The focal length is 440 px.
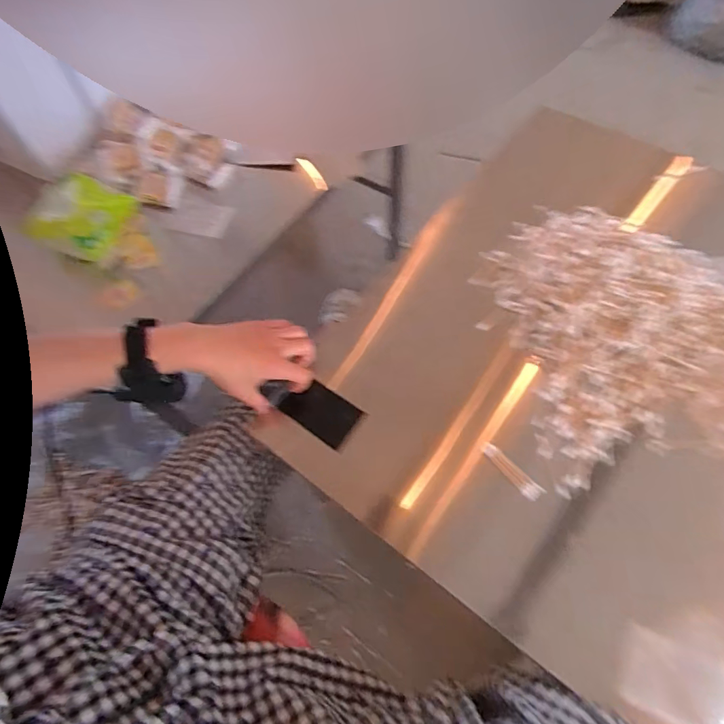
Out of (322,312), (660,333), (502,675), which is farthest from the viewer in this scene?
(322,312)

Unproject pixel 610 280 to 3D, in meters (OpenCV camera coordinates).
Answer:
(0.311, -0.103, 0.555)

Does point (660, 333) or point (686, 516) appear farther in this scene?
point (660, 333)

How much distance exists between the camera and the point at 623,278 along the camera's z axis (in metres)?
0.553

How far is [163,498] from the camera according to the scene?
50.7 centimetres

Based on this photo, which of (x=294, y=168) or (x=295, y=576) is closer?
(x=294, y=168)

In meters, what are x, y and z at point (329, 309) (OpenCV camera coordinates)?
(-0.085, -0.139, 1.169)

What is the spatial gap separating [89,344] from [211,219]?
384 mm

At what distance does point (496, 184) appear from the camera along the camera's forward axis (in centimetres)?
100.5

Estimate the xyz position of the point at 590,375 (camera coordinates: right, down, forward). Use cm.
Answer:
(28.2, 1.7, 54.6)

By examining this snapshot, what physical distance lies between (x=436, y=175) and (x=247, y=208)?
1.642 feet

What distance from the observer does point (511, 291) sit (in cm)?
60.7

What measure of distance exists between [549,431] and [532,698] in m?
0.267

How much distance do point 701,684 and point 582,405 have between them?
11.09 inches

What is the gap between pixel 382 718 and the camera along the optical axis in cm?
42.6

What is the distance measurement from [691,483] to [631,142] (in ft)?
2.116

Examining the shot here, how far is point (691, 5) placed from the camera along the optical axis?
172.3cm

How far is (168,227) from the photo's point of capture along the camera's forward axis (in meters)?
0.742

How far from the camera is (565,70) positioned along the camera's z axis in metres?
1.625

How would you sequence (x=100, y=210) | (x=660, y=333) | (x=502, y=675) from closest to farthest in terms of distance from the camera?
1. (x=502, y=675)
2. (x=660, y=333)
3. (x=100, y=210)

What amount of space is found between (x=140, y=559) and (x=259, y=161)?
2.157 feet

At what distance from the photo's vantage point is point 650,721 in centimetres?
40.2
